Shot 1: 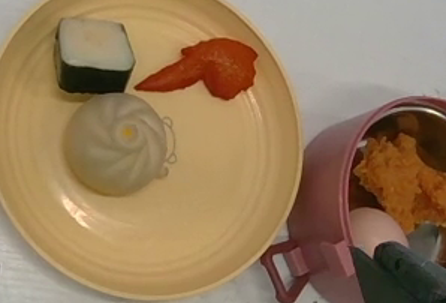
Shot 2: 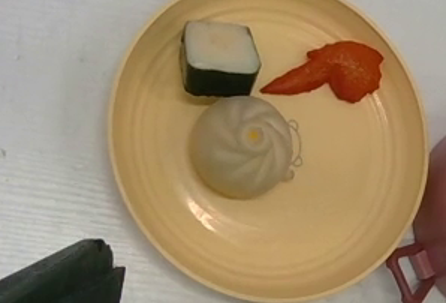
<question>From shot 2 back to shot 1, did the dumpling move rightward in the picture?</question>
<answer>no</answer>
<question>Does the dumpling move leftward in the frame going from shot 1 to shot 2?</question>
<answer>no</answer>
